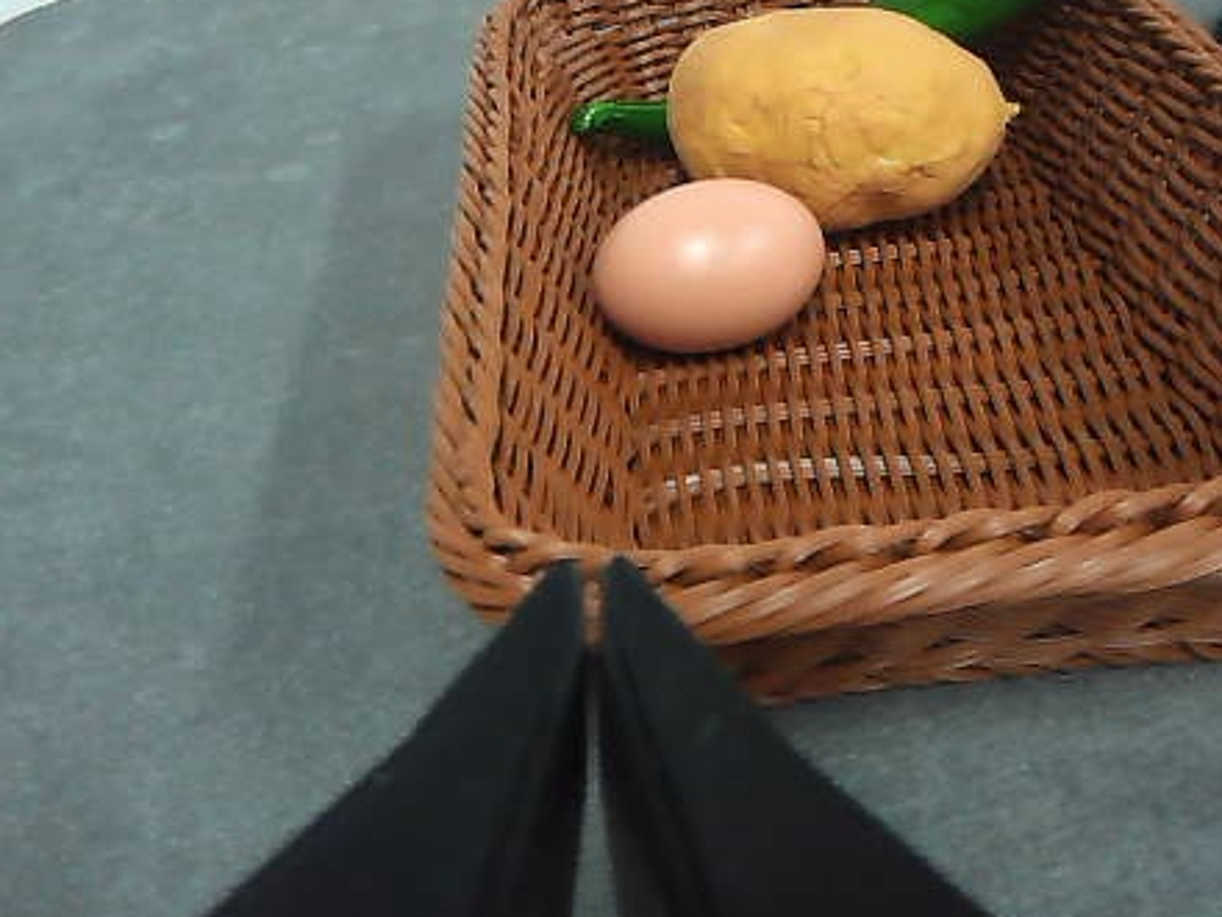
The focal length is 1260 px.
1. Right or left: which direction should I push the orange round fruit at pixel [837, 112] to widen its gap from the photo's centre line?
Right.
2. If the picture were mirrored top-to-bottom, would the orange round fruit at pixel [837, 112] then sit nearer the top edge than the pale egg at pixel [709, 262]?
No.
